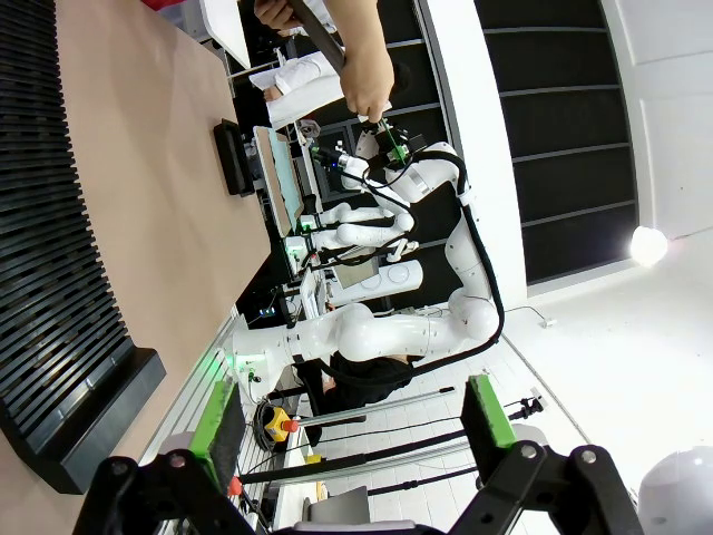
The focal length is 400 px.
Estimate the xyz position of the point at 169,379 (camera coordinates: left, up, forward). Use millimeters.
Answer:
(226, -129, 445)

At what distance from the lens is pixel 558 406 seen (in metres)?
3.273

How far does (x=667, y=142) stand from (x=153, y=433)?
6.107 metres

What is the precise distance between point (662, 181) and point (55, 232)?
6351 millimetres

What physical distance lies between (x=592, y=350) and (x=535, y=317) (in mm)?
1074

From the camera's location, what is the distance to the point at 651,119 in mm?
4271

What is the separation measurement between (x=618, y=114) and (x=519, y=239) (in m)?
2.547

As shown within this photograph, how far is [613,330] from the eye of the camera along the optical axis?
13.374 ft

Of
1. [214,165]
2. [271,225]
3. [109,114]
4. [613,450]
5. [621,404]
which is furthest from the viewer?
[621,404]

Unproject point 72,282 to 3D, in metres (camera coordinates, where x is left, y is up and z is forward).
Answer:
(0.233, -0.007, 0.276)

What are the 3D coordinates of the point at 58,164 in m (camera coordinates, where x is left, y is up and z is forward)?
(0.258, 0.095, 0.274)

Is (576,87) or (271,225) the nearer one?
(271,225)

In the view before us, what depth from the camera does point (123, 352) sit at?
1.068 ft

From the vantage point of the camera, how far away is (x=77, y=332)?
26.9 centimetres

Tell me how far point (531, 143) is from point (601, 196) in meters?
1.427

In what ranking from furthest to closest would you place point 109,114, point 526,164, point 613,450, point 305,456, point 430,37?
point 526,164, point 430,37, point 613,450, point 305,456, point 109,114

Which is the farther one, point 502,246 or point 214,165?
point 502,246

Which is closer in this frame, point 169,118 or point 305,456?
point 169,118

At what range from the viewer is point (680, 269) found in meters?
4.568

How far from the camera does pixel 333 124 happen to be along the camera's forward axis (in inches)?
188.69

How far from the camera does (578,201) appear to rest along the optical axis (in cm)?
511.1

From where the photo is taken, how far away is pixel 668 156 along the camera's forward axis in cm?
417.3

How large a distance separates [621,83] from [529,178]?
2.227m
